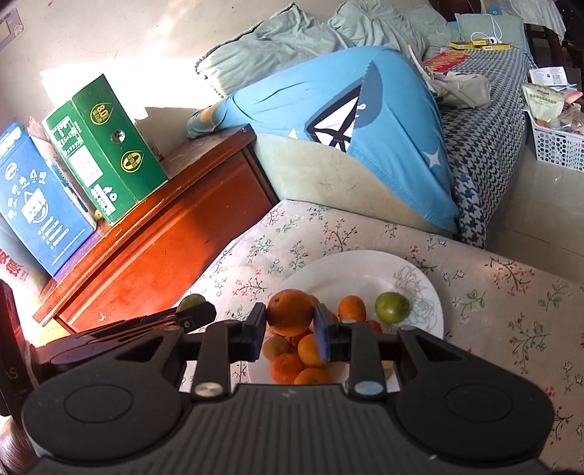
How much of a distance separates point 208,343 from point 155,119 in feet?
2.59

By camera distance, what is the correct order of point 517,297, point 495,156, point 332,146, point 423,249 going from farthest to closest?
point 495,156
point 332,146
point 423,249
point 517,297

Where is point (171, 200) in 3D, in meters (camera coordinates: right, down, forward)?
(-0.176, -0.069, 0.380)

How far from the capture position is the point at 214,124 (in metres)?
0.51

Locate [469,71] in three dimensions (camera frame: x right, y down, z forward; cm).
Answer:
(61.2, -58.4, 61.7)

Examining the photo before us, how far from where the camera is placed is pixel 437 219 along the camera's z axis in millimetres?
283

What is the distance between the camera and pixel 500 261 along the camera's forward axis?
0.22 metres

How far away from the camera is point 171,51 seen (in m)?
0.61

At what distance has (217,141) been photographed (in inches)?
16.65

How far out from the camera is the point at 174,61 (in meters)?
0.62

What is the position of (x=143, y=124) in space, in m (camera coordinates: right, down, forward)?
(-0.414, -0.347, 0.645)

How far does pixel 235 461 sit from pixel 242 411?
0.01m

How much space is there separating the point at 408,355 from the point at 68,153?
42.1 cm

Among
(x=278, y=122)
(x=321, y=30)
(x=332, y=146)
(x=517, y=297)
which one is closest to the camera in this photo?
(x=517, y=297)

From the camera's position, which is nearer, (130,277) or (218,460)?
(218,460)

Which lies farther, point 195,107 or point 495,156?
point 195,107

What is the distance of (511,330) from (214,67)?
0.74 m

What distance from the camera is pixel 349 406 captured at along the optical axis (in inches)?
1.98

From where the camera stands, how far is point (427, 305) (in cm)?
22.3

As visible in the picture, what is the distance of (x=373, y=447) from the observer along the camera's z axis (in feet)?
0.12

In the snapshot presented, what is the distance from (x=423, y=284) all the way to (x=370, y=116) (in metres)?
0.17

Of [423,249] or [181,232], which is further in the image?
[181,232]

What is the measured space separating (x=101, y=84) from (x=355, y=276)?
41.9cm
